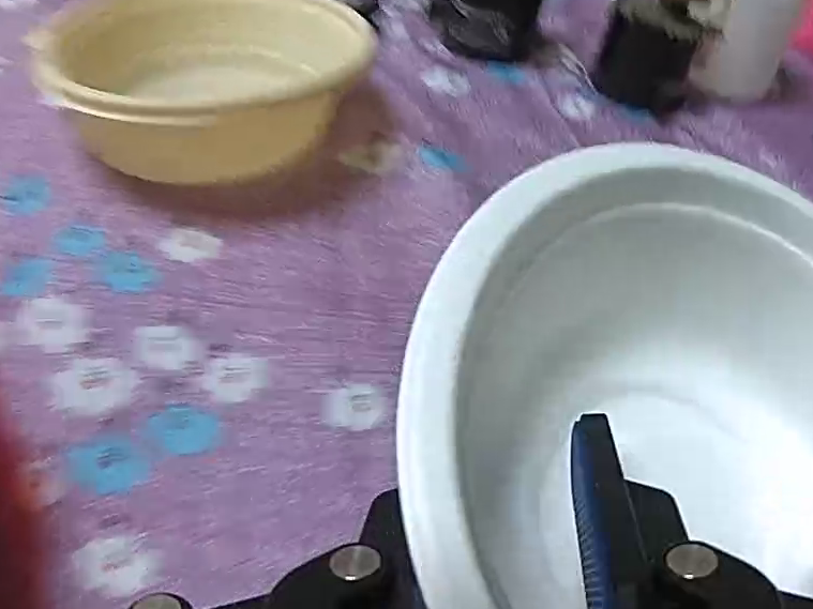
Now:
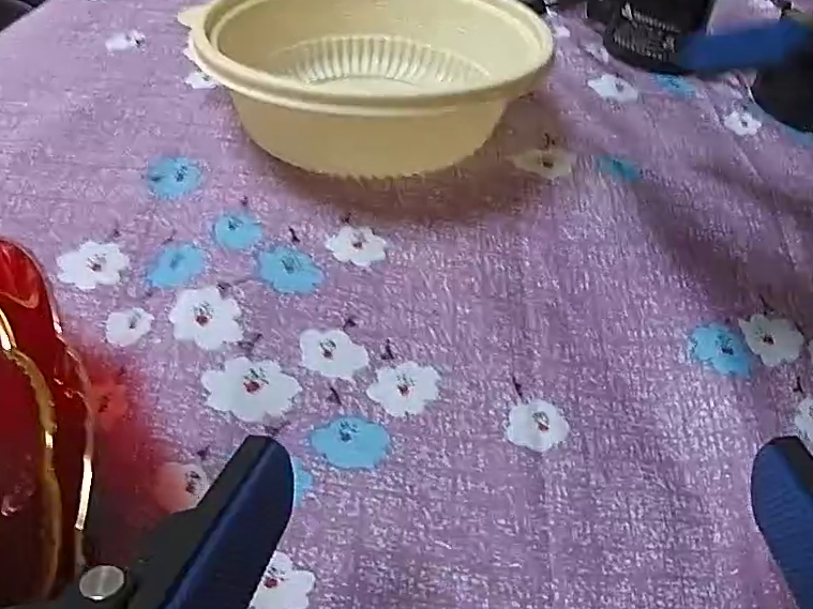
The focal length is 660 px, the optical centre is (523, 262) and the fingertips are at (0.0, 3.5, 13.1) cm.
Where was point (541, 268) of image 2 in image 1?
[360, 258]
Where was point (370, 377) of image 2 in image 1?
[201, 368]
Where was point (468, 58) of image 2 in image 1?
[296, 61]
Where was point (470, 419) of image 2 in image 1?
[293, 403]
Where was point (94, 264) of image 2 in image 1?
out of view
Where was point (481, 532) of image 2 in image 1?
[303, 510]
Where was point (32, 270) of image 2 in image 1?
out of view
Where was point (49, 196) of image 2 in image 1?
out of view
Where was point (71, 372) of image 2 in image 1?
out of view
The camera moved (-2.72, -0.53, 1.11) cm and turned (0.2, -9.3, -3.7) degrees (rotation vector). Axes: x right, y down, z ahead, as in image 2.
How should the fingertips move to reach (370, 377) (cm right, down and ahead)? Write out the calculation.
Match in image 1: (201, 368)
Lens distortion: too large to triangulate
Estimated depth ≈ 19.4 cm
Right of the camera ≈ -4.6 cm
Down from the camera ≈ 3.5 cm
From the fingertips = (right, down, depth) - fingertips = (-4.6, 3.5, 19.4) - (0.0, 3.5, 13.1) = (-4.6, 0.0, 6.3) cm
Is that point where the fingertips would close? no
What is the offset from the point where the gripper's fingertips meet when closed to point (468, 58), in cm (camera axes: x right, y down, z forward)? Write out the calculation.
Match in image 1: (296, 61)
Lens distortion: too large to triangulate
Estimated depth ≈ 29.8 cm
Right of the camera ≈ -2.6 cm
Down from the camera ≈ -9.6 cm
From the fingertips = (right, down, depth) - fingertips = (-2.6, -9.6, 29.8) - (0.0, 3.5, 13.1) = (-2.6, -13.1, 16.7) cm
Is that point where the fingertips would close? no
